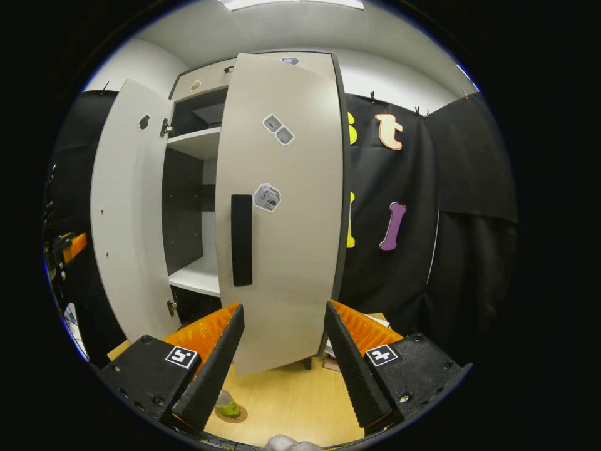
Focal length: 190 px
[request] Point (310, 316) and point (366, 159): which is further from the camera?
[reply] Point (366, 159)
[request] Find the distance between point (260, 258) and the camera. Roughly is fine.
[reply] Approximately 31 centimetres
[request] Is point (143, 252) further back in the scene than point (239, 190)? Return a boolean.
[reply] True
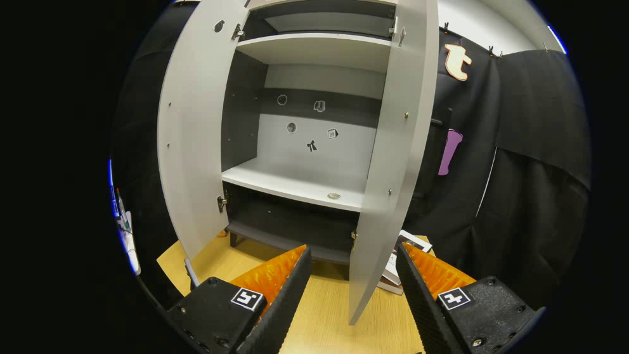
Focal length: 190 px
[request] Point (309, 115) and point (278, 317): which is further from the camera?
[reply] Point (309, 115)
[request] Find the distance between point (262, 129) and the camera. Roughly is fine.
[reply] Approximately 75 centimetres
[request] Is point (332, 89) further back in the scene than point (428, 83)? Return a boolean.
[reply] True
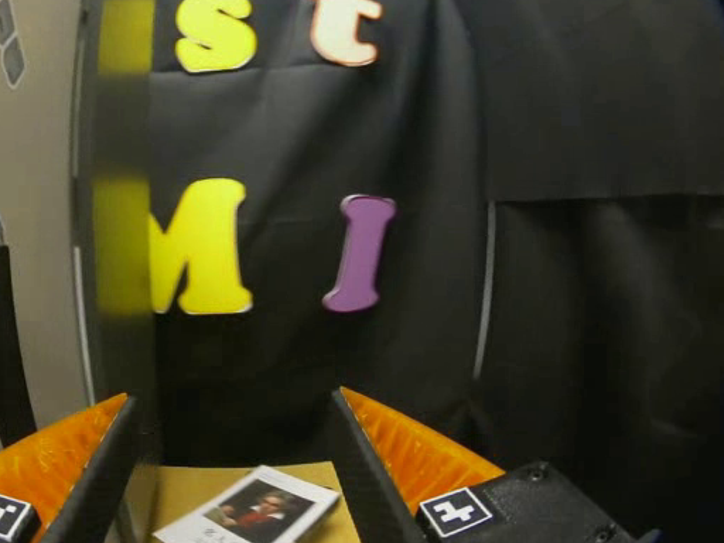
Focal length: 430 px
[request] Find the distance between point (491, 372) and the camera. Roughly is fine.
[reply] Approximately 107 centimetres
